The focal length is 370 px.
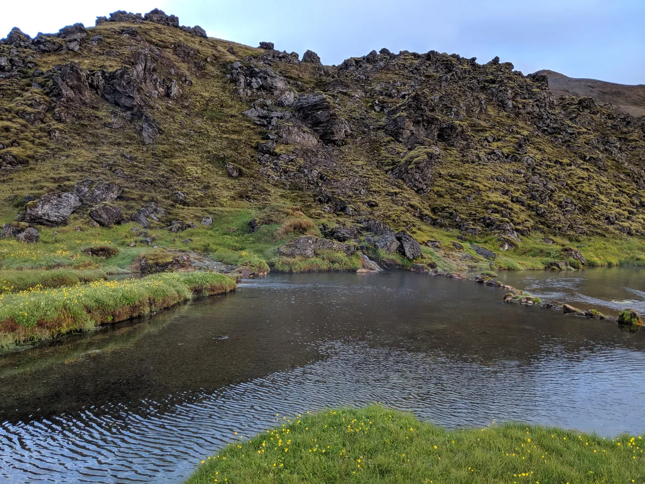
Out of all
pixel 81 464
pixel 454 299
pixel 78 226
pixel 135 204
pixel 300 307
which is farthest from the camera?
pixel 135 204

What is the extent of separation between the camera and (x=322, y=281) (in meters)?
51.4

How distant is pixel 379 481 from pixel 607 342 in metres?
26.8

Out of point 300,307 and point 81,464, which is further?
point 300,307

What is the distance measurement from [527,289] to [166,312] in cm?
4595

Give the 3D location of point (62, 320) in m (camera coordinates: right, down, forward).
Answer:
(-16.22, 4.92, 23.25)

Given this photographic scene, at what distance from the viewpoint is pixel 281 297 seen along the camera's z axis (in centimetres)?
3884

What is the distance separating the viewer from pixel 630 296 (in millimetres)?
47469

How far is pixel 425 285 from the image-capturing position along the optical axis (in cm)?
5278

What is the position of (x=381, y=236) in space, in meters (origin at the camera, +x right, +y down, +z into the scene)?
(11.88, -1.07, 75.38)

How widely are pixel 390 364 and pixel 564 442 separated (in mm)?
10446

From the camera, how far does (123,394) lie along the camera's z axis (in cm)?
1595

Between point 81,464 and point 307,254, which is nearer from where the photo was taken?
point 81,464

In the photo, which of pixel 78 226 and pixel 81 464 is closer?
pixel 81 464

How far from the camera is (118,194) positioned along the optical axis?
72.3m

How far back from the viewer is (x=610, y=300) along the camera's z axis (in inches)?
1727

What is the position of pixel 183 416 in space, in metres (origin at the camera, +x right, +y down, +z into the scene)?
(-5.30, 6.66, 14.21)

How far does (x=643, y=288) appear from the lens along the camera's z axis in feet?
183

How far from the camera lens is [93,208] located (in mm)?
62719

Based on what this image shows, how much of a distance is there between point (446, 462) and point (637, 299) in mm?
50111

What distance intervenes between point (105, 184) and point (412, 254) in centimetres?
6041

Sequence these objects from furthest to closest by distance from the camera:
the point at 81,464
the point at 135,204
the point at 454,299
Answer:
the point at 135,204, the point at 454,299, the point at 81,464

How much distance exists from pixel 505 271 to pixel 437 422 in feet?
229
